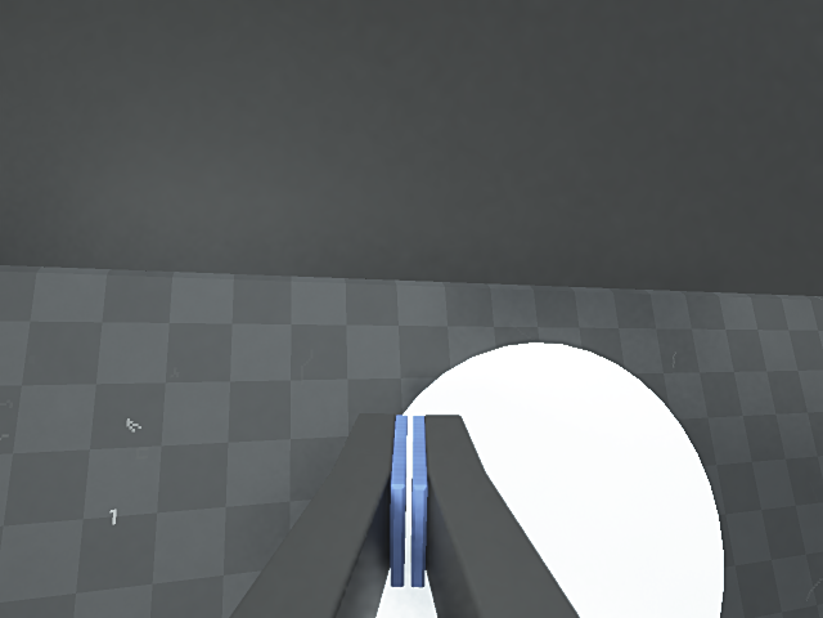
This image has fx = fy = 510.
Is the coaster at (583, 482) less than 0.12 meters from where the fingers end?
Yes

how far should the hand go to the side and up or down to be in front of the point at (440, 300)
Reply in plain English.
Along its own axes, the gripper should go toward the point at (440, 300) by 0.008 meters to the right and 0.021 meters up.

Which direction along each gripper axis, and how far, to get the fingertips on the point at (90, 424)? Reply in plain English.
Relative to the jaws and in their own frame, the point at (90, 424) is 0.065 meters to the left, 0.003 meters up and 0.007 meters forward.

Is the gripper currently to the right of the point at (246, 447), so that it must move left?
Yes

If the end effector travels 0.06 meters straight along where it's pointed, does it stop short of the point at (440, 300)?
No

